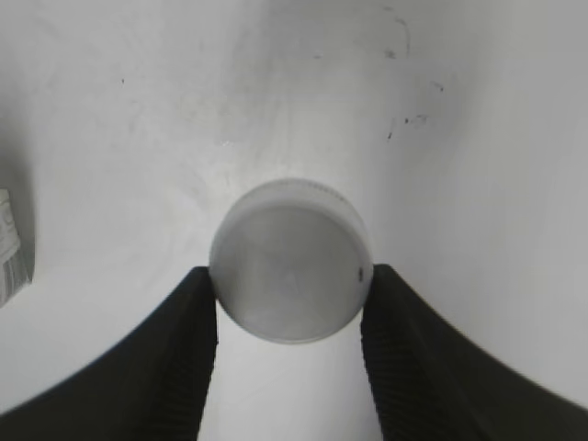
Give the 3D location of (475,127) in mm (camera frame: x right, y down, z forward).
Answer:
(81, -35, 205)

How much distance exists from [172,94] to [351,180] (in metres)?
0.090

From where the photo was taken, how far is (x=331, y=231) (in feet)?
0.337

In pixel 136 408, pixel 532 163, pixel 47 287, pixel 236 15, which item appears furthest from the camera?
pixel 47 287

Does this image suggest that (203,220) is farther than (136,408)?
Yes

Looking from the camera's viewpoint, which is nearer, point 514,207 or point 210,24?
point 210,24

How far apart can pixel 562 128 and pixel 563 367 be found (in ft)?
0.437

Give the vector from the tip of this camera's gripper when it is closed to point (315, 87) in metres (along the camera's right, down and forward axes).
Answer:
(0.010, -0.077, 0.078)

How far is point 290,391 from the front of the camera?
253 millimetres

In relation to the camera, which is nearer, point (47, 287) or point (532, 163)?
point (532, 163)

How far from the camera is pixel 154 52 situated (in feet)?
0.640

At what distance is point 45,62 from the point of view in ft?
0.645

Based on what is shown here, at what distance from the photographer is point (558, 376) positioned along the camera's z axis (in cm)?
24.9

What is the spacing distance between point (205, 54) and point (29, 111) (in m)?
0.084

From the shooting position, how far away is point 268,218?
10.2 cm

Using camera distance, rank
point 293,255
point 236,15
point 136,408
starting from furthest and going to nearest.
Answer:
point 236,15 → point 293,255 → point 136,408

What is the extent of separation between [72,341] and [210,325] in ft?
0.568

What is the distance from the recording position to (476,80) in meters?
0.199

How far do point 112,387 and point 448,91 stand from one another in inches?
7.09

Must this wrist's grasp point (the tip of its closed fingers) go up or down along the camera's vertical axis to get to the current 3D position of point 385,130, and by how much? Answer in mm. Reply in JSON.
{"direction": "up", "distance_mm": 59}

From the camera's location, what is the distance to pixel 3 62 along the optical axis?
0.197m

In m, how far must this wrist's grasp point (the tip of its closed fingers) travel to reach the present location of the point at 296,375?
0.146

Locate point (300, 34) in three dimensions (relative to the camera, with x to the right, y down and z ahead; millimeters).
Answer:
(2, -72, 193)

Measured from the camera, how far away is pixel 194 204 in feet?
0.714

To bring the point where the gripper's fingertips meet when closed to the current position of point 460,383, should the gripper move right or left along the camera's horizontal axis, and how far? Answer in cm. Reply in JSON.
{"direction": "right", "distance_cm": 2.6}

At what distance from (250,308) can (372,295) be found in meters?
0.029

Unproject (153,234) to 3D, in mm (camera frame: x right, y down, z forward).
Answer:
(-70, 15, 223)
